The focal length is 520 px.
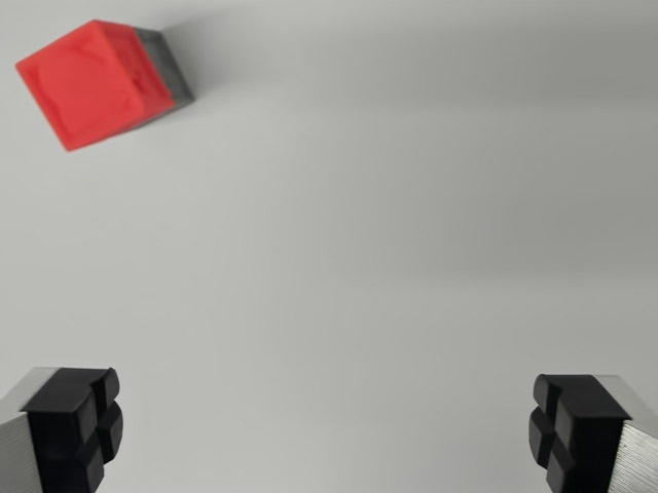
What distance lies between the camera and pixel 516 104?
15.36 inches

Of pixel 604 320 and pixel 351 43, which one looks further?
pixel 604 320

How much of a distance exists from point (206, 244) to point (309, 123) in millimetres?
131

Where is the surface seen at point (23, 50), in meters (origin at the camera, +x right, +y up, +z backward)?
(-0.231, 0.145, -0.385)

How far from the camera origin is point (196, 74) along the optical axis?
0.388 metres

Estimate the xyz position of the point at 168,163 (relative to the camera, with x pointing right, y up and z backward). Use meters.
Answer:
(-0.132, 0.066, -0.410)

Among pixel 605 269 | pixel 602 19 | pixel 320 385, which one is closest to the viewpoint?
pixel 602 19

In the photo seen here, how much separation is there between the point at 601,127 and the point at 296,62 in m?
0.234

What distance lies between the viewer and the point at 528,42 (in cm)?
37.6

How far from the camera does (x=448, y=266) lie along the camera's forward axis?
1.420 ft

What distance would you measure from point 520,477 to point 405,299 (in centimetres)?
21.7

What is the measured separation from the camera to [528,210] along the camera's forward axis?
0.416 meters

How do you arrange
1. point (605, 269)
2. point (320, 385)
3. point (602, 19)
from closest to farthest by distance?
point (602, 19)
point (605, 269)
point (320, 385)

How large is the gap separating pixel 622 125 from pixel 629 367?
0.211 metres

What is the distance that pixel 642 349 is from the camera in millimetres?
454

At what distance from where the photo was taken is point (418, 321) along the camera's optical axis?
0.450m

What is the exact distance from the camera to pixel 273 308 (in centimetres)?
44.7

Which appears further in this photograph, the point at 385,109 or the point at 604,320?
the point at 604,320

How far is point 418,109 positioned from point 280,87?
4.14 inches

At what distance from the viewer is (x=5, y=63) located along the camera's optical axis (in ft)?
1.273

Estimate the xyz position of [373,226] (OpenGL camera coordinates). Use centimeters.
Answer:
(3.0, 1.8, -42.3)

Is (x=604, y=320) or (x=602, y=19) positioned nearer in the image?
(x=602, y=19)

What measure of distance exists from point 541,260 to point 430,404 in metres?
0.163
